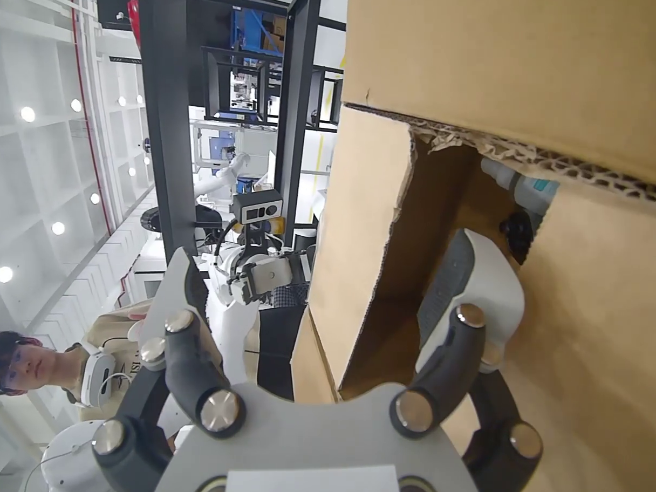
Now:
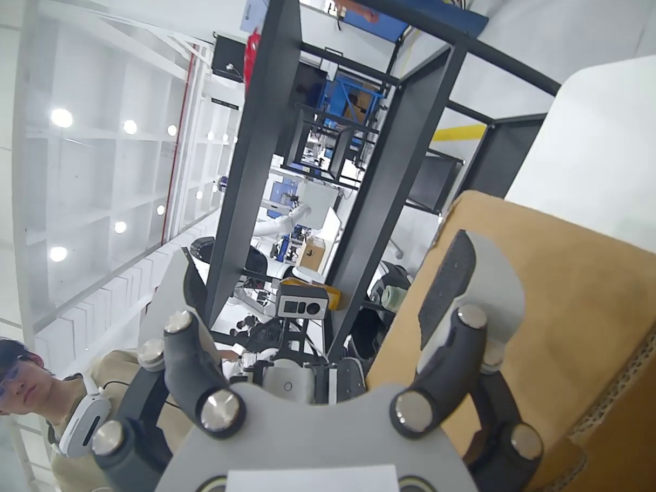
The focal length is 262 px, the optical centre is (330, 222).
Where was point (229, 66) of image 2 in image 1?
[119, 15]
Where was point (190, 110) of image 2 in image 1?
[89, 76]
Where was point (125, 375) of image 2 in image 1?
[119, 332]
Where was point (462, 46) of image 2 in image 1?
out of view
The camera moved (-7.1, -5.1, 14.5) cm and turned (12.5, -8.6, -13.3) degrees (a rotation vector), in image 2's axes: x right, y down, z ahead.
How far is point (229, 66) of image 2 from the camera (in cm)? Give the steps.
Same point in image 1: (119, 15)
Lens distortion: too large to triangulate
Depth by eye ~ 303.8 cm
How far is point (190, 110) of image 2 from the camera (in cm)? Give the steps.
Same point in image 1: (89, 76)
Lens distortion: too large to triangulate
Depth by eye ~ 461.7 cm
